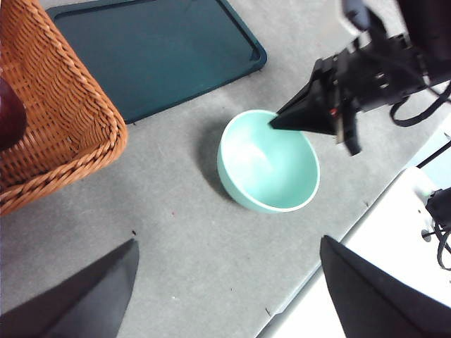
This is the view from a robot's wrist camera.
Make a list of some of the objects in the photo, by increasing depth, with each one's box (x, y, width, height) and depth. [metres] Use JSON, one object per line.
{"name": "dark red onion", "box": [0, 77, 27, 74], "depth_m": 0.258}
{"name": "brown wicker basket", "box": [0, 0, 127, 215], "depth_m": 0.306}
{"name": "dark green tray", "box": [47, 0, 219, 123], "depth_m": 0.400}
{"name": "mint green bowl", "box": [217, 110, 103, 103], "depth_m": 0.409}

